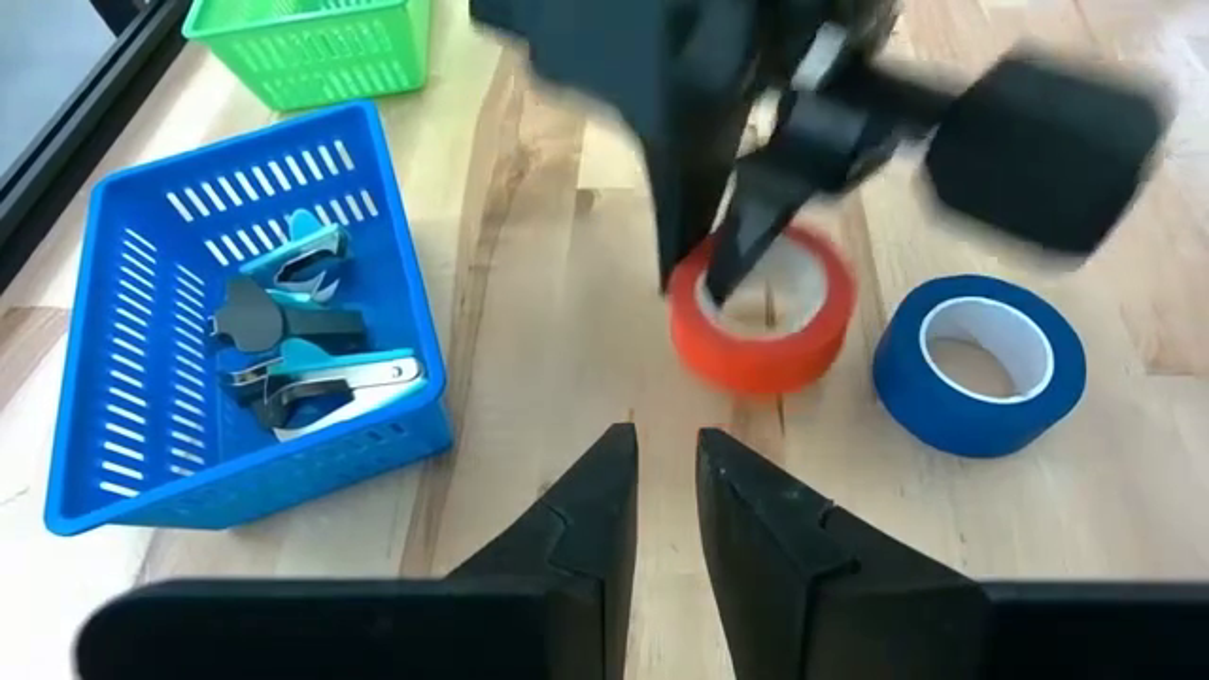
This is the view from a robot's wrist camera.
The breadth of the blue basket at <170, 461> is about 0.114 m.
